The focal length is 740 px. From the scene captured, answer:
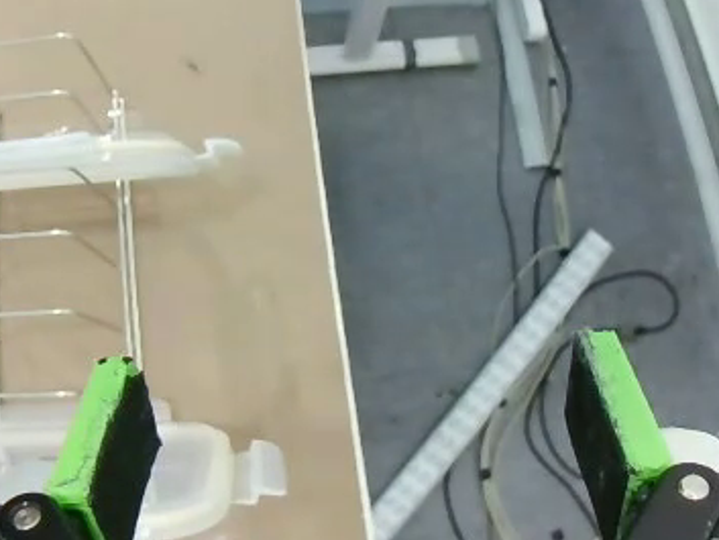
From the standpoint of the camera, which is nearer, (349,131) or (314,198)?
(314,198)

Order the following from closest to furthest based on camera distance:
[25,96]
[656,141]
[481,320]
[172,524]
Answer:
1. [172,524]
2. [25,96]
3. [481,320]
4. [656,141]

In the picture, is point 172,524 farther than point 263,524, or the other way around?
point 263,524

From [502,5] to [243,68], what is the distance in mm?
1236

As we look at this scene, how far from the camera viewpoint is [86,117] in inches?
18.46

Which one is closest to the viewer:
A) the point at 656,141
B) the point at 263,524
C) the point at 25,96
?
the point at 263,524

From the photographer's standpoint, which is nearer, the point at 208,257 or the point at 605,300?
the point at 208,257

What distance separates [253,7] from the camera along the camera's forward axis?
0.52 metres

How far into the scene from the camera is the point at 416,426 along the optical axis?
1.35 m

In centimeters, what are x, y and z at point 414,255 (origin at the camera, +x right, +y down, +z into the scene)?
(10.6, -2.7, 142.7)

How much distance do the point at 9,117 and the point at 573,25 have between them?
1445 mm

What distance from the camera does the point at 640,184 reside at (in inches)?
60.30

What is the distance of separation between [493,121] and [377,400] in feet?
2.09

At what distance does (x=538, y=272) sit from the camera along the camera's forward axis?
4.801 ft

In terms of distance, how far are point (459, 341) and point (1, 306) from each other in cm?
106.5

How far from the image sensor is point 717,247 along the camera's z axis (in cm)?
147.9

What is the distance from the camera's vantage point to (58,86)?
0.47 m

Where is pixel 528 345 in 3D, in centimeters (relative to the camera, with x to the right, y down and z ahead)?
(32.8, 15.0, 141.3)

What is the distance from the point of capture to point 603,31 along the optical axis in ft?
5.27

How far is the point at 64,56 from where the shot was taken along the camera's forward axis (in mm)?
479

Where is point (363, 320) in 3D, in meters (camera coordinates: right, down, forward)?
(0.007, 0.096, 1.380)

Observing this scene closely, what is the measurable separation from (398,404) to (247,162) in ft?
3.10

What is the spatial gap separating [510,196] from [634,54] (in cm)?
49.5
